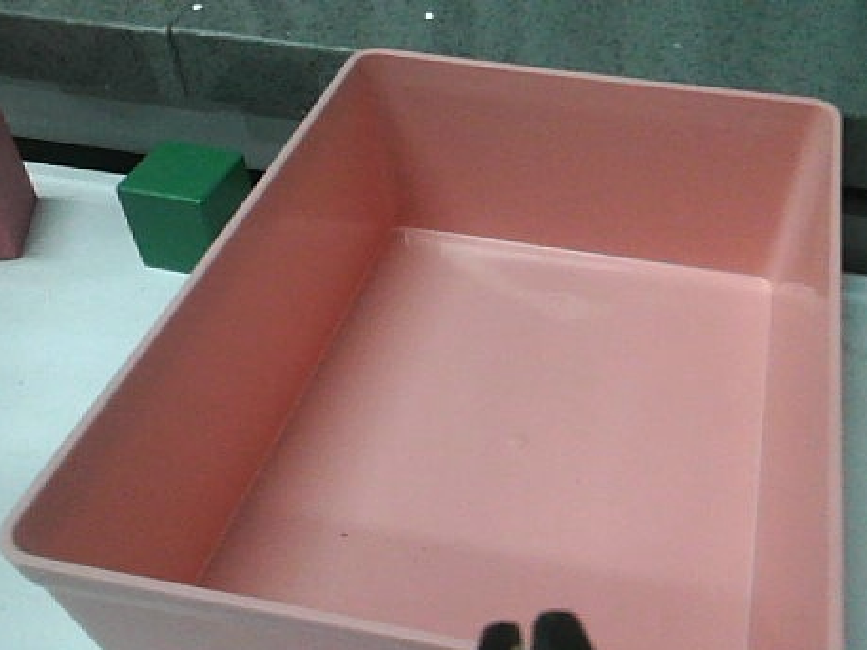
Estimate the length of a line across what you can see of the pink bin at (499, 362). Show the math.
Real size ≈ 23.7 cm
Edge pixels: (117, 378), (839, 461)
Apparent size = √((839 - 117)² + (461 - 378)²) = 727 px
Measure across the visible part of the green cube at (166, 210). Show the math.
Real size ≈ 6.6 cm
Edge pixels: (139, 249), (212, 149)
Apparent size = √((212 - 139)² + (249 - 149)²) = 124 px
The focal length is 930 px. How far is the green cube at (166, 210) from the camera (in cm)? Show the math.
Depth = focal length × real size / apparent size = 930 × 6.6 / 124 = 49.5 cm
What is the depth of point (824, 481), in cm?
29.9
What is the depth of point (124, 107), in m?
0.541
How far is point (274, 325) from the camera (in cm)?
41.1
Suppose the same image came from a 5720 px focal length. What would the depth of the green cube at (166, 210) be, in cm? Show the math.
Depth = focal length × real size / apparent size = 5720 × 6.6 / 124 = 304.5 cm
